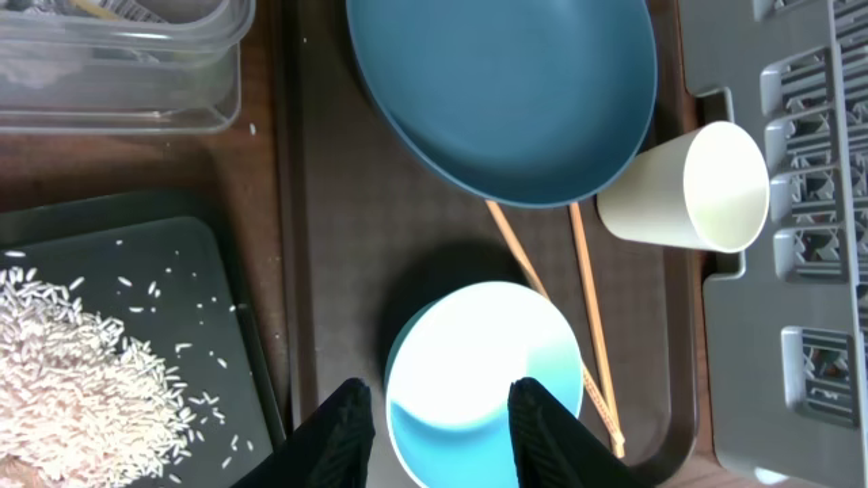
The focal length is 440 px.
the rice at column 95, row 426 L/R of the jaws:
Left
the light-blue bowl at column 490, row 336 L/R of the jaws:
Right
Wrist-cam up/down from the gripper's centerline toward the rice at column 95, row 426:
Down
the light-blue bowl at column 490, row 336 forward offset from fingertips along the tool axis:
0.16 meters
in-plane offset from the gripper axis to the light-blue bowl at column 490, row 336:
0.03 meters right, 0.11 meters down
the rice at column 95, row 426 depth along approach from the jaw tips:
0.07 meters
